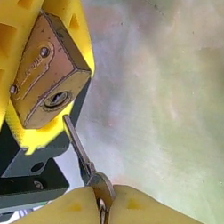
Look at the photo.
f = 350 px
How long is the padlock @ <47, 75>, as best you can tell? [inches] Just the number. Answer: 1.3
I need the width of the padlock @ <47, 75>. [inches] Just the number. Answer: 0.8
If I'm looking through this camera, how far away is the padlock @ <47, 75>? [inches] Just the number. Answer: 4.2
